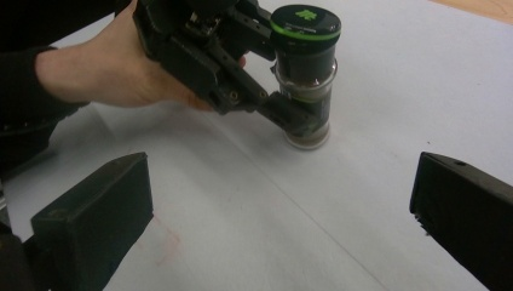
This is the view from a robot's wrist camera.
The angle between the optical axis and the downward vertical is 34 degrees.
